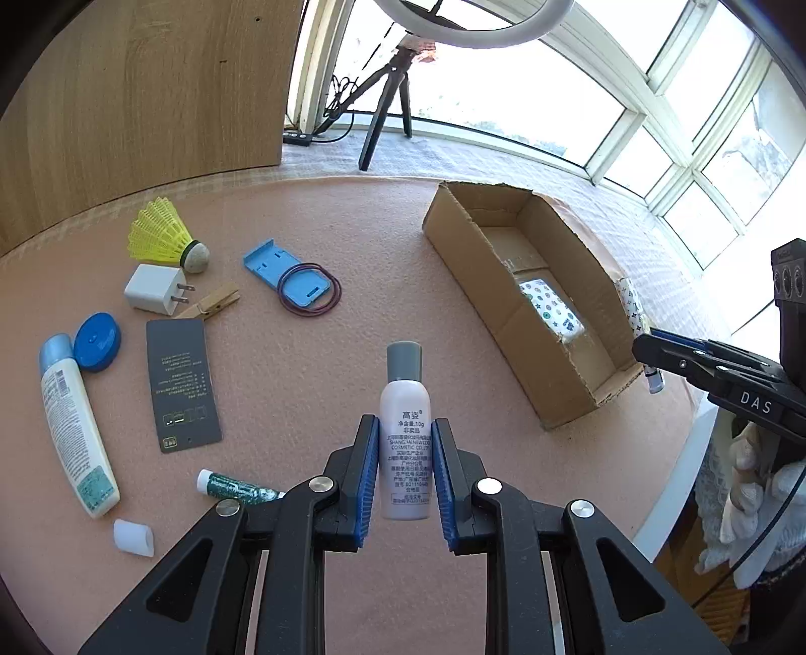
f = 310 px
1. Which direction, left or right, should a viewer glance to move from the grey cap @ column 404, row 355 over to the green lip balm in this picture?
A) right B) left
B
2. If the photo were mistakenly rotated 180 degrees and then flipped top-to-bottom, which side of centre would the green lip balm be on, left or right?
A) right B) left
A
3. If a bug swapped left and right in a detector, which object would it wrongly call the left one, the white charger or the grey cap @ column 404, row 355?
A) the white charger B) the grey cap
B
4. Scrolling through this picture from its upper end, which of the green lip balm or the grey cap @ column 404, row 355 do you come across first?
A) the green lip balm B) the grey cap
B
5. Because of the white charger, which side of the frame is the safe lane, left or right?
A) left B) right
B
